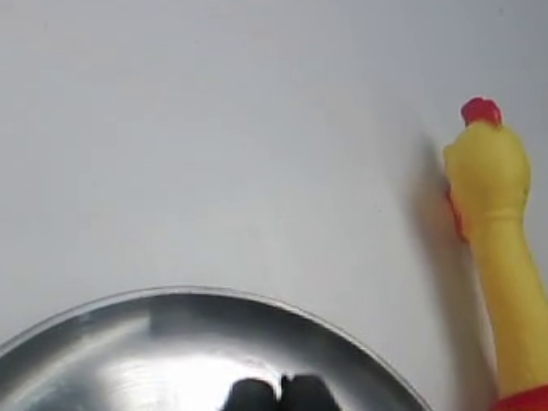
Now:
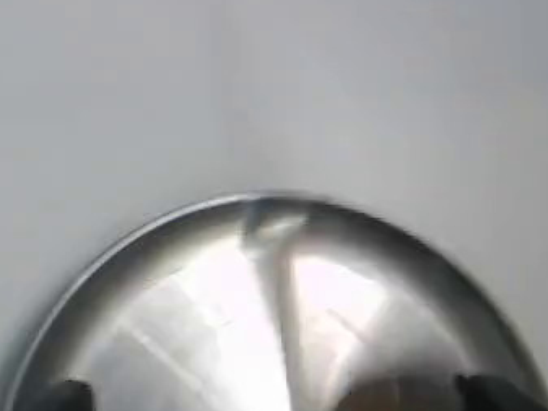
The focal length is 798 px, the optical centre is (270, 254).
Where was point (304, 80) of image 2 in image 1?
[150, 169]
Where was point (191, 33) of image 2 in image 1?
[19, 137]
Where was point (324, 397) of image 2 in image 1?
out of view
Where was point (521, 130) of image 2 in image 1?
[390, 190]
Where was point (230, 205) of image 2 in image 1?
[72, 309]
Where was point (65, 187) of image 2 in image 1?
out of view
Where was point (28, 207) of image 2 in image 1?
out of view
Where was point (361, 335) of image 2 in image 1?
out of view
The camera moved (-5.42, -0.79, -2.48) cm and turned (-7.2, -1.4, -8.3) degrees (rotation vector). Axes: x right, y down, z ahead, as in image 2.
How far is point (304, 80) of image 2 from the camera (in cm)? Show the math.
Match in image 1: (150, 169)
Lens distortion: small
With the camera's turn undone = (150, 169) rotated by (7.2, 1.4, 8.3) degrees = (188, 51)
Disparity in x = 188 - 304 = -116 px
Pixels from centre = 188 - 270 = -82 px
Depth = (focal length * move right - pixels from centre * move ahead) / disparity = (798 * (-5.42) - (-82) * (-2.48)) / (-116) = (-4325.16 - 203.36) / (-116) = -4528.52 / (-116) = 39.0 cm
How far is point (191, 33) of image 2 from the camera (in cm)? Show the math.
Match in image 1: (19, 137)
Lens distortion: small
With the camera's turn undone = (19, 137) rotated by (7.2, 1.4, 8.3) degrees = (60, -1)
Disparity in x = 60 - 191 = -131 px
Pixels from centre = 60 - 270 = -210 px
Depth = (focal length * move right - pixels from centre * move ahead) / disparity = (798 * (-5.42) - (-210) * (-2.48)) / (-131) = (-4325.16 - 520.8) / (-131) = -4845.96 / (-131) = 37.0 cm
